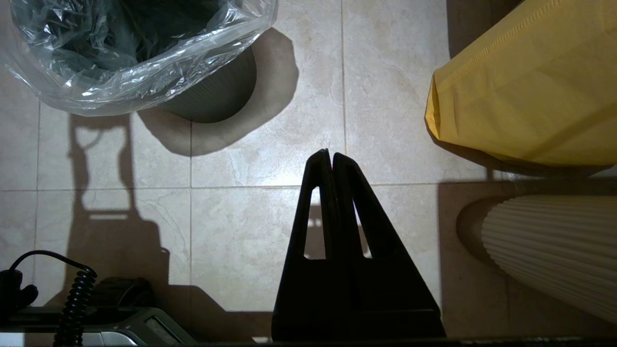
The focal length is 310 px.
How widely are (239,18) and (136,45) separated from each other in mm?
235

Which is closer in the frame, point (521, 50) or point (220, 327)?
point (521, 50)

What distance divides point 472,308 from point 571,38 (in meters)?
0.465

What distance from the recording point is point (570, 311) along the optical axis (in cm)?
55.7

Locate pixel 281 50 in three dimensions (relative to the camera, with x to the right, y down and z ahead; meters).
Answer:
(-0.052, -0.238, 0.598)

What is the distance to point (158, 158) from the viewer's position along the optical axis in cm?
59.8

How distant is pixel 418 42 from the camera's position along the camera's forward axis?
58.6 centimetres

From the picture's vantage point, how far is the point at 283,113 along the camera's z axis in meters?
0.592

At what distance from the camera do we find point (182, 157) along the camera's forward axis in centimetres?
59.6

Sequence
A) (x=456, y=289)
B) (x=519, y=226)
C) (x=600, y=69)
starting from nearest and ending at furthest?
1. (x=600, y=69)
2. (x=519, y=226)
3. (x=456, y=289)

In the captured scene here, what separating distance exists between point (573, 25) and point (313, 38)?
1.341 ft

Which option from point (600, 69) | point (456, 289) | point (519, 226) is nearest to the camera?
point (600, 69)

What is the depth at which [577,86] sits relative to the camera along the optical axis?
30.3 centimetres

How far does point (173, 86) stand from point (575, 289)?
0.473m

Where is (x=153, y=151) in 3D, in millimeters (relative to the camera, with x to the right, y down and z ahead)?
(-298, -43, 599)

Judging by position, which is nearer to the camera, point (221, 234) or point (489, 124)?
point (489, 124)

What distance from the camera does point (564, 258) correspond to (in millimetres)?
342

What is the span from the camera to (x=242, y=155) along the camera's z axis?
0.592m

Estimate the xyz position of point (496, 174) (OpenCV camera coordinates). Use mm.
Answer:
(349, 2, 571)

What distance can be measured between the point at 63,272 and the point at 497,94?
2.601 ft

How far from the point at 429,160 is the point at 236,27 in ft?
1.360

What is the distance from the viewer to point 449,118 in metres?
0.503
